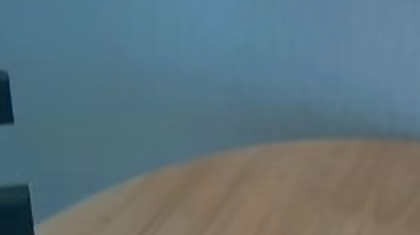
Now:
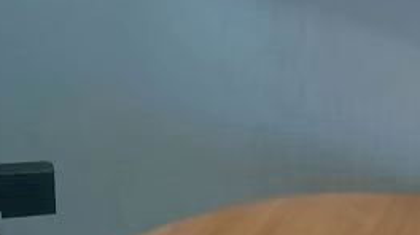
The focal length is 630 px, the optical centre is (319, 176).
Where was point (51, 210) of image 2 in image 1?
[9, 119]
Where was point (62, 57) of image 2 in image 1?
[36, 24]
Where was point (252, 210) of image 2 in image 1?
[226, 158]
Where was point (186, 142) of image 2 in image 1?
[164, 103]
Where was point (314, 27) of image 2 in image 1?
out of view
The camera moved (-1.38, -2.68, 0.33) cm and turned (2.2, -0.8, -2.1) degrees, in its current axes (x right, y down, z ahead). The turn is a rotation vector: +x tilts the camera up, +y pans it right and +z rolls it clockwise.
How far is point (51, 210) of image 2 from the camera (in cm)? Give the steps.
Match in image 1: (9, 119)
Lens distortion: small
With the camera's turn undone = (9, 119) rotated by (-2.2, 0.8, 2.1) degrees = (23, 133)
Disparity in y = 133 - 210 = -77 px
Pixels from centre = 133 - 176 = -43 px
Depth = (focal length × move down - pixels from centre × move ahead) / disparity = (630 × (-2.68) - (-43) × 0.33) / (-77) = (-1688.4 - (-14.19)) / (-77) = -1674.21 / (-77) = 21.7 cm
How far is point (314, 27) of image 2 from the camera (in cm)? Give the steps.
Match in image 1: out of view, so can't triangulate
Depth ≈ 57.9 cm
